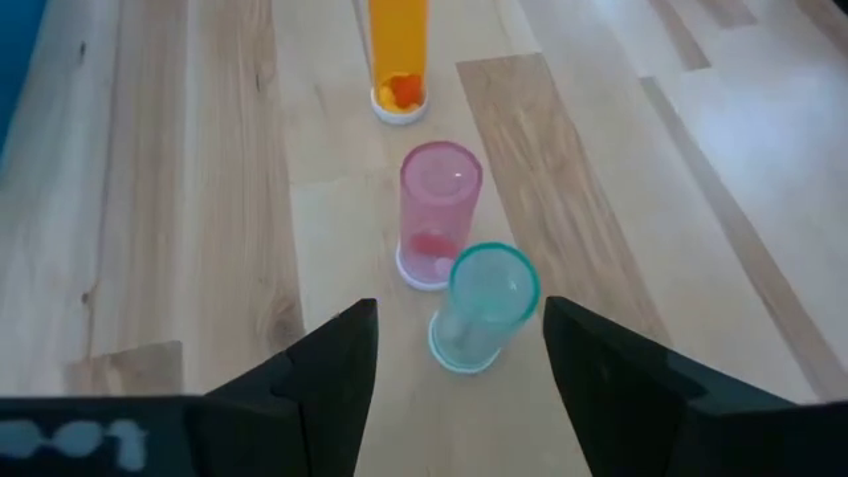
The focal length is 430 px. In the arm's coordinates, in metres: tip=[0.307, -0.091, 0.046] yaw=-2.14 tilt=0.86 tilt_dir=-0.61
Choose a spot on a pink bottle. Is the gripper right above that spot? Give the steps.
Pink bottle: pixel (440, 171)
Going straight down, the gripper lands at: (467, 317)
Gap right in the image ≈ -0.007 m
Gap up in the image ≈ 0.037 m
Image right, in the arm's axes = (cos(yaw), sin(yaw)) = (cos(-2.14), sin(-2.14)) = (-0.539, -0.842)
Image up, in the arm's axes = (-sin(yaw), cos(yaw)) = (0.842, -0.539)
Move = gap right × image right + gap up × image up = -0.007 × (-0.539, -0.842) + 0.037 × (0.842, -0.539) = (0.035, -0.014) m
New position = tip + move = (0.307, -0.091) + (0.035, -0.014) = (0.342, -0.105) m
Length of the move = √(0.035² + (-0.014)²) = 0.038 m
Lined up (within 0.02 m)? 0.038 ≥ 0.02, so no
